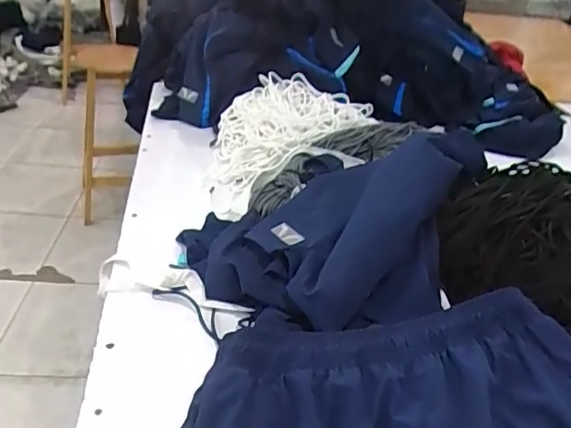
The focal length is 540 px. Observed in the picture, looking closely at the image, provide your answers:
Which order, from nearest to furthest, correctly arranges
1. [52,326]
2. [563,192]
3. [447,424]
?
[447,424] → [563,192] → [52,326]

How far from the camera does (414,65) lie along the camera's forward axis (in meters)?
1.299

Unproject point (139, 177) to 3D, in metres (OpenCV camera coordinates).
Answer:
(-0.263, -0.065, 0.968)

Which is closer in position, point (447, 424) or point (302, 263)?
point (447, 424)

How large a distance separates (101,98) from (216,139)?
6.096 feet

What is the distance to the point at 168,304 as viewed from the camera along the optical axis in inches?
29.40

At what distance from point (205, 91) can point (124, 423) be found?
0.770 metres

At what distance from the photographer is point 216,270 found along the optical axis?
0.741 metres

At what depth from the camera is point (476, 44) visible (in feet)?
4.629

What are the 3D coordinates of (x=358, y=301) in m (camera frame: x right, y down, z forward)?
(0.093, 0.112, 0.686)

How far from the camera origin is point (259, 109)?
3.612 feet

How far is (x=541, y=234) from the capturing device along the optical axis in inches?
26.05

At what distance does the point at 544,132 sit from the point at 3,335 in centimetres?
156.3

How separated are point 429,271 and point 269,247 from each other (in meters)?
0.218

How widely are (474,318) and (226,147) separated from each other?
66.2cm

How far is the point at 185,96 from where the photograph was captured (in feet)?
3.970

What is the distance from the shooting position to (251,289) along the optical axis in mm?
716

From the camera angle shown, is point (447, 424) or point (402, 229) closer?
point (447, 424)

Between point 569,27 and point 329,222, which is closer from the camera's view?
point 329,222

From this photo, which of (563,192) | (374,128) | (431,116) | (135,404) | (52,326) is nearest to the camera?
(135,404)

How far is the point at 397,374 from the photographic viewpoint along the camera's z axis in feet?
1.686

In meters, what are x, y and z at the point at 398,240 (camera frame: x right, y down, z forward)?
(0.153, 0.035, 0.721)

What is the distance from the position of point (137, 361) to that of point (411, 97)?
37.63 inches
